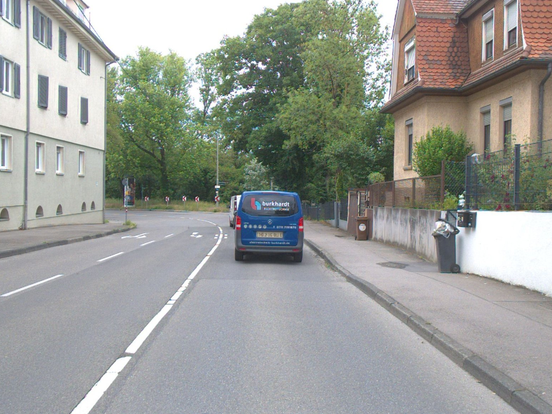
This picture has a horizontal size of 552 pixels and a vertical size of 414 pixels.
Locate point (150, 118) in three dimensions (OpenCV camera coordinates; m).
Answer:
(-14.73, -9.86, 67.06)

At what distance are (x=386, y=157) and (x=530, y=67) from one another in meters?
14.8

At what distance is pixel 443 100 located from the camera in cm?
1988

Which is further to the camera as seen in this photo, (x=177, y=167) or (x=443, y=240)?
(x=177, y=167)

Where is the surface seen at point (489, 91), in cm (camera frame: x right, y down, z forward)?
(673, -347, 1809)

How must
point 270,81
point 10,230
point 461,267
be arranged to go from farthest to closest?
1. point 270,81
2. point 10,230
3. point 461,267

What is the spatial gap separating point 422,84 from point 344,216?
38.3ft

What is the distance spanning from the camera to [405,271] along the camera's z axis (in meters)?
12.8

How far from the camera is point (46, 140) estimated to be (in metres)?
28.3

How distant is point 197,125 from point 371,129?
171 ft

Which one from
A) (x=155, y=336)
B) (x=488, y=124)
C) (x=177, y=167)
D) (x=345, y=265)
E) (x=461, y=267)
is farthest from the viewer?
(x=177, y=167)

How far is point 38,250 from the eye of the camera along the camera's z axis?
18.3 metres

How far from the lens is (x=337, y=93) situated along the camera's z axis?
35.9 meters

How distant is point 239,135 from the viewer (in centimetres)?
4501

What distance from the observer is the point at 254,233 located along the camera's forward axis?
47.9 ft

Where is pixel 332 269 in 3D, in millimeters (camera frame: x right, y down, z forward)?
(1398, 1474, 14225)

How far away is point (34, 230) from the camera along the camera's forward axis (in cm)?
2511

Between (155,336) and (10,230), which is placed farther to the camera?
(10,230)

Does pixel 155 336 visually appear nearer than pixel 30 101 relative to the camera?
Yes

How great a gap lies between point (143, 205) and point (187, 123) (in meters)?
11.5

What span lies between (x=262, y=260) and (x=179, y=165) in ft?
194

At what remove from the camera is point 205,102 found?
7841 centimetres

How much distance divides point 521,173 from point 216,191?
62208mm
